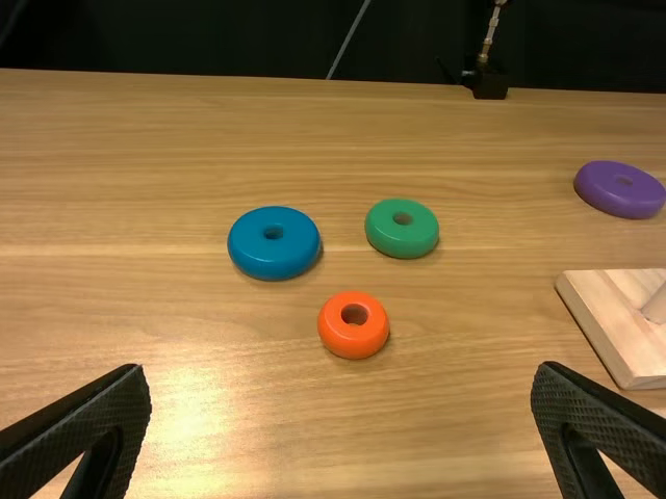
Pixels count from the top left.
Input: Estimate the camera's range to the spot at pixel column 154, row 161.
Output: It's 389mm away.
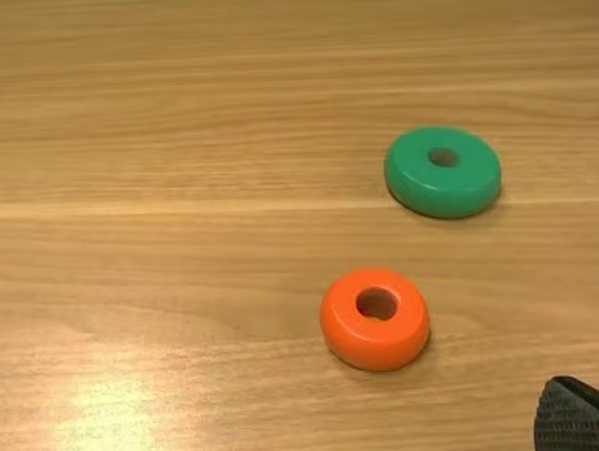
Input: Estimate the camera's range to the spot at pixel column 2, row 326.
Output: It's 252mm away.
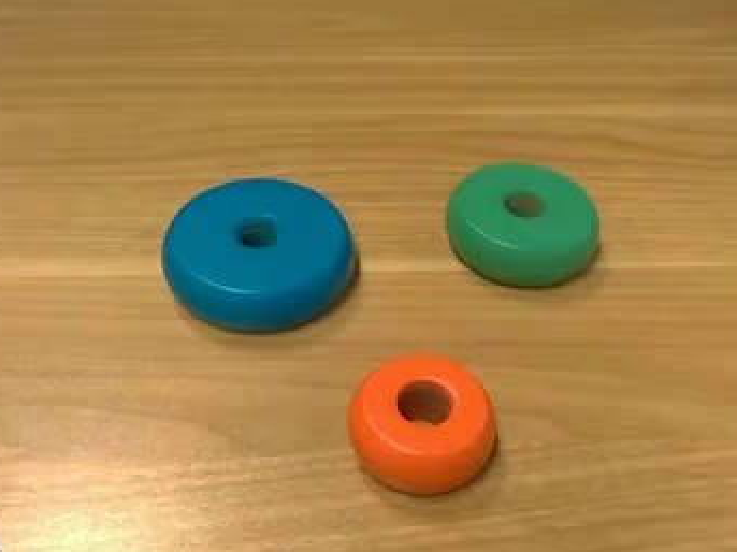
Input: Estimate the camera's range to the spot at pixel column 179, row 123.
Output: It's 377mm away.
